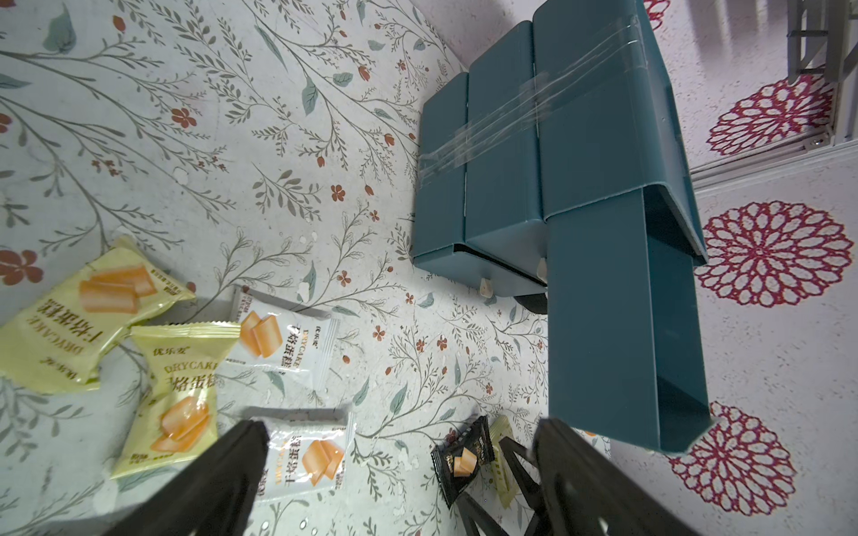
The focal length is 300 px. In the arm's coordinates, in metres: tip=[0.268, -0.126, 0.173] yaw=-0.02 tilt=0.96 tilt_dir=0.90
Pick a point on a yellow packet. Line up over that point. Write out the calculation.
Yellow packet: pixel (174, 429)
Spot straight below the gripper: (257, 385)
Error right in the image ≈ -0.049 m
Error up in the image ≈ -0.015 m
Image right, in the arm's axes = (cos(yaw), sin(yaw)) = (cos(-0.02), sin(-0.02)) = (1.000, -0.020)
Image up, in the arm's axes = (-sin(yaw), cos(yaw)) = (0.020, 1.000)
Move = error right × image right + error up × image up = -0.049 × (1.000, -0.020) + (-0.015) × (0.020, 1.000) = (-0.049, -0.014) m
New position = tip + move = (0.268, -0.126) + (-0.049, -0.014) = (0.219, -0.140) m
Distance to move = √((-0.049)² + (-0.014)²) = 0.051 m
Lined up before moving (within 0.02 m)? 0.051 ≥ 0.02, so no
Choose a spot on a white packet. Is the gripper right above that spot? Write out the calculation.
White packet: pixel (287, 339)
Spot straight below the gripper: (257, 385)
Error right in the image ≈ 0.013 m
Error up in the image ≈ 0.030 m
Image right, in the arm's axes = (cos(yaw), sin(yaw)) = (cos(-0.02), sin(-0.02)) = (1.000, -0.020)
Image up, in the arm's axes = (-sin(yaw), cos(yaw)) = (0.020, 1.000)
Move = error right × image right + error up × image up = 0.013 × (1.000, -0.020) + 0.030 × (0.020, 1.000) = (0.014, 0.030) m
New position = tip + move = (0.268, -0.126) + (0.014, 0.030) = (0.282, -0.096) m
Distance to move = √(0.014² + 0.030²) = 0.033 m
Lined up (within 0.02 m)? 0.033 ≥ 0.02, so no
